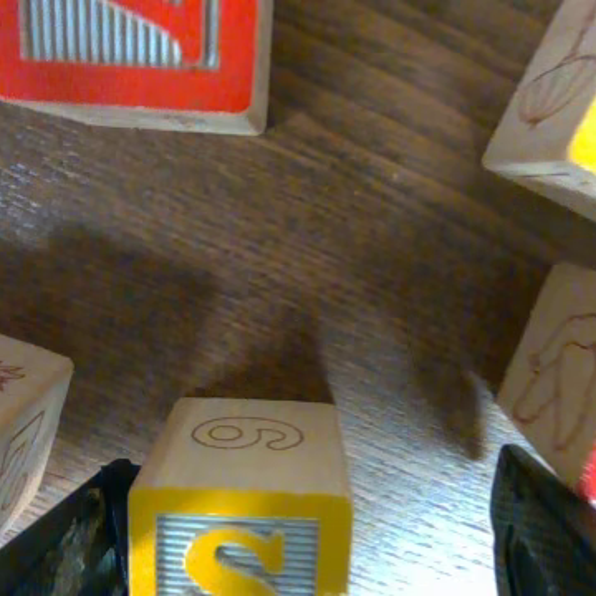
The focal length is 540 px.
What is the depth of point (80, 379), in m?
0.103
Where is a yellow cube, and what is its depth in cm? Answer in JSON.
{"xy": [240, 507], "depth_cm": 7.1}
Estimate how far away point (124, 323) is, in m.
0.102
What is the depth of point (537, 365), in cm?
9.1
